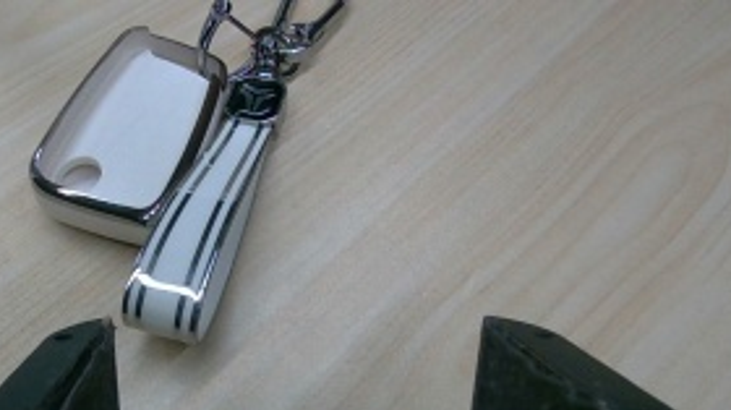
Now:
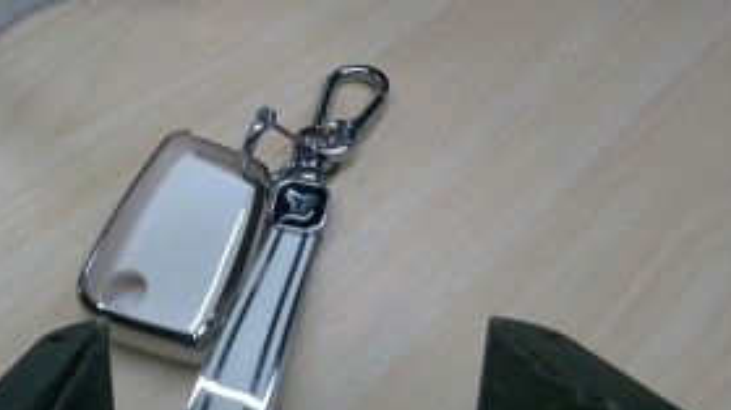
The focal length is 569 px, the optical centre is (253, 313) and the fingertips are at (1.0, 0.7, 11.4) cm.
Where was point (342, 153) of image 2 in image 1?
[300, 54]
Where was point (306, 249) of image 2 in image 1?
[260, 140]
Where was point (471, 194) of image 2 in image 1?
[427, 94]
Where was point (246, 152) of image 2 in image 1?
[202, 48]
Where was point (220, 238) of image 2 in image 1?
[175, 129]
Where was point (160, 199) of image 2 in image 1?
[117, 93]
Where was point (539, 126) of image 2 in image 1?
[497, 33]
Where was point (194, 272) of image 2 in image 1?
[149, 161]
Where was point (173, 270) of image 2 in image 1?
[128, 158]
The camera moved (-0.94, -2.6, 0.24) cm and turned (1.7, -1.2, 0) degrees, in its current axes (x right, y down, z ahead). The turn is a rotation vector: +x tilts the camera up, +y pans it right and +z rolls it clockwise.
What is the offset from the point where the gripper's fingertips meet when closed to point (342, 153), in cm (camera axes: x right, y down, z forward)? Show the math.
Match in image 1: (300, 54)
Lens distortion: small
Without the rotation = (300, 54) rotated by (-1.7, 1.2, 0) degrees = (311, 74)
Parallax in y = 74 - 153 = -79 px
Pixels from centre = 74 - 313 = -239 px
Depth = (focal length * move down - pixels from centre * move ahead) / parallax = (569 * (-2.6) - (-239) * 0.24) / (-79) = (-1479.4 - (-57.36)) / (-79) = -1422.04 / (-79) = 18.0 cm
Right of the camera = (x - centre x) * depth / focal length = (342 - 253) * 18.0 / 569 = 2.8 cm
Down from the camera = (y - centre y) * depth / focal length = (153 - 313) * 18.0 / 569 = -5.1 cm
Offset = (right, down, depth) - fingertips = (2.8, -5.1, 18.0) - (1.0, 0.7, 11.4) = (1.8, -5.8, 6.6) cm
Is that point where the fingertips would close? no
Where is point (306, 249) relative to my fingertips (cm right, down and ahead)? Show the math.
Match in image 1: (260, 140)
Lens distortion: small
Without the rotation = (260, 140) rotated by (-1.7, 1.2, 0) degrees = (272, 158)
Parallax in y = 158 - 249 = -91 px
Pixels from centre = 158 - 313 = -155 px
Depth = (focal length * move down - pixels from centre * move ahead) / parallax = (569 * (-2.6) - (-155) * 0.24) / (-91) = (-1479.4 - (-37.2)) / (-91) = -1442.2 / (-91) = 15.8 cm
Right of the camera = (x - centre x) * depth / focal length = (306 - 253) * 15.8 / 569 = 1.5 cm
Down from the camera = (y - centre y) * depth / focal length = (249 - 313) * 15.8 / 569 = -1.8 cm
Offset = (right, down, depth) - fingertips = (1.5, -1.8, 15.8) - (1.0, 0.7, 11.4) = (0.5, -2.5, 4.4) cm
Is that point where the fingertips would close? no
